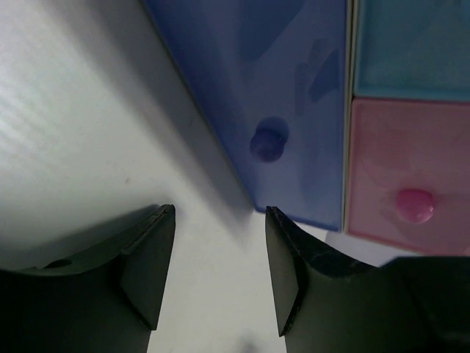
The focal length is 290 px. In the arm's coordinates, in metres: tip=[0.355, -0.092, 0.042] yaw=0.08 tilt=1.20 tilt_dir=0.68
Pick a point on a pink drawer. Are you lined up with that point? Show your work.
Pink drawer: pixel (407, 176)
Spot straight below the gripper: (171, 201)
Gap right in the picture ≈ 0.050 m
Gap up in the picture ≈ 0.015 m
Picture right, in the arm's axes = (cos(yaw), sin(yaw)) = (cos(0.08), sin(0.08)) = (0.997, 0.080)
Picture up, in the arm's axes = (-sin(yaw), cos(yaw)) = (-0.080, 0.997)
Move = gap right · picture right + gap up · picture up = 0.050 · (0.997, 0.080) + 0.015 · (-0.080, 0.997) = (0.049, 0.019) m
Goal = tip + move = (0.355, -0.092) + (0.049, 0.019) = (0.404, -0.073) m
Length of the move = √(0.049² + 0.019²) = 0.053 m
Lined up (within 0.02 m)? 0.053 ≥ 0.02, so no
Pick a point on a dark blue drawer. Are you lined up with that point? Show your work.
Dark blue drawer: pixel (293, 89)
Spot straight below the gripper: (171, 201)
Gap right in the picture ≈ 0.008 m
Gap up in the picture ≈ 0.061 m
Picture right, in the arm's axes = (cos(yaw), sin(yaw)) = (cos(0.08), sin(0.08)) = (0.997, 0.080)
Picture up, in the arm's axes = (-sin(yaw), cos(yaw)) = (-0.080, 0.997)
Move = gap right · picture right + gap up · picture up = 0.008 · (0.997, 0.080) + 0.061 · (-0.080, 0.997) = (0.003, 0.061) m
Goal = tip + move = (0.355, -0.092) + (0.003, 0.061) = (0.358, -0.031) m
Length of the move = √(0.003² + 0.061²) = 0.061 m
Lined up (within 0.02 m)? 0.061 ≥ 0.02, so no
